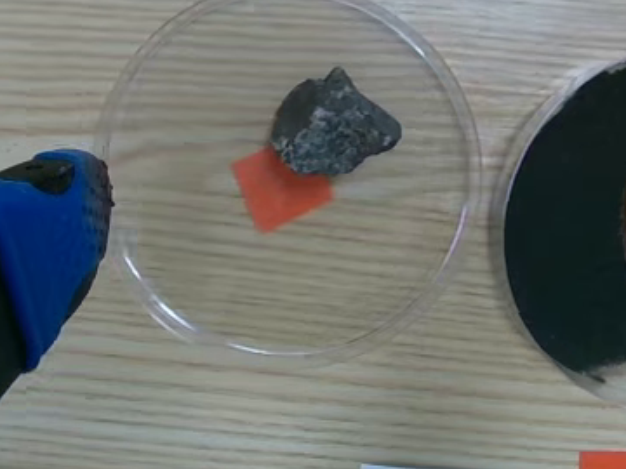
how far between pixel (479, 452) and the dark grey mineral @ (336, 122)
Use a full sentence. -> The Euclidean distance from pixel (479, 452) to the dark grey mineral @ (336, 122) measures 96 millimetres.
Estimate, in the real 3D scene, the distance from pixel (572, 174) to pixel (293, 94). Tell me briefly. -> Between pixel (572, 174) and pixel (293, 94), the distance is 75 millimetres.
How far apart, point to point, are pixel (173, 150) and pixel (122, 4)? Use a full sentence. -> Pixel (122, 4) lies at a distance from pixel (173, 150) of about 39 millimetres.
Depth to the dark grey mineral @ (336, 122), please. Use a full sentence. -> Measured from the camera, the dark grey mineral @ (336, 122) is 167 millimetres away.
Tell me if pixel (479, 452) is beyond 80 millimetres from the camera. -> yes
What's the distance between pixel (597, 344) and pixel (223, 75)? Tell me briefly. -> Pixel (597, 344) and pixel (223, 75) sit about 119 millimetres from each other.
depth from camera for pixel (223, 75)
Use a full sentence. -> From the look of it, pixel (223, 75) is 172 millimetres from the camera.
